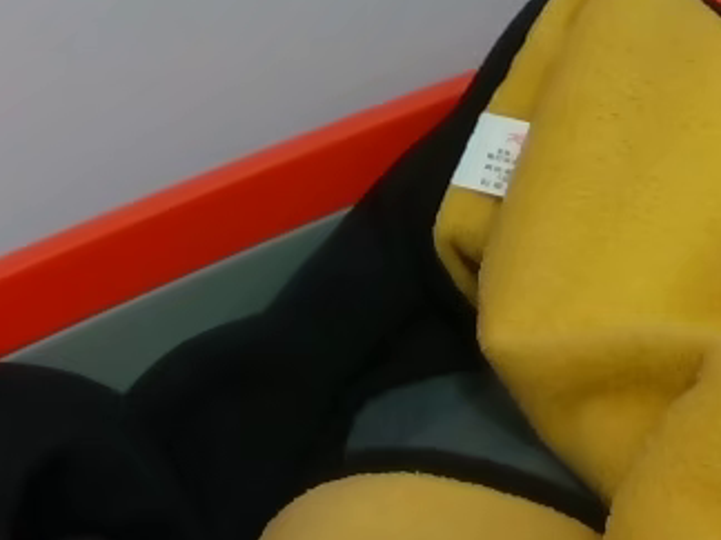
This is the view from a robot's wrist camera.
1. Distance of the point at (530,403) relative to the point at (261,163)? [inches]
4.6 inches
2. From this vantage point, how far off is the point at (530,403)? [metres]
0.307 metres
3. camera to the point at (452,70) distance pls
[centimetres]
41.8 centimetres
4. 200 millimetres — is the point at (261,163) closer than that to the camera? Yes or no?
No
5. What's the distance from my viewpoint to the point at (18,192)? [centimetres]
40.0 centimetres
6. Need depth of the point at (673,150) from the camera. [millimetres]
323 millimetres
